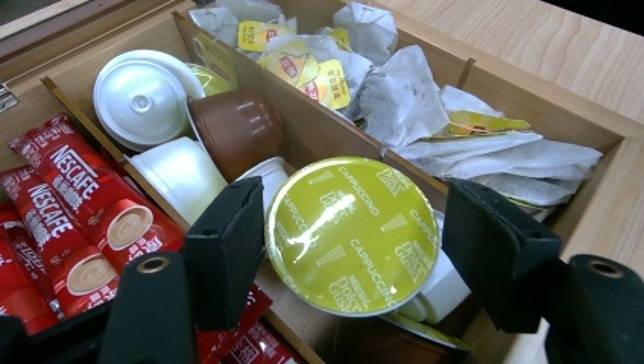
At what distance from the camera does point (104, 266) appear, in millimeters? Maybe 104 mm.
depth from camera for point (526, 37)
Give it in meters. 0.280 m or so.
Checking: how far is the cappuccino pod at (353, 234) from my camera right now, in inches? About 3.5 in from the camera.
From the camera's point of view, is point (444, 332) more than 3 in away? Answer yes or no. Yes
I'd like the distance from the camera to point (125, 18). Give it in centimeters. 16.4 cm or so.
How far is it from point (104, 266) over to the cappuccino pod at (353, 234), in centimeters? They're about 8.0 cm apart.
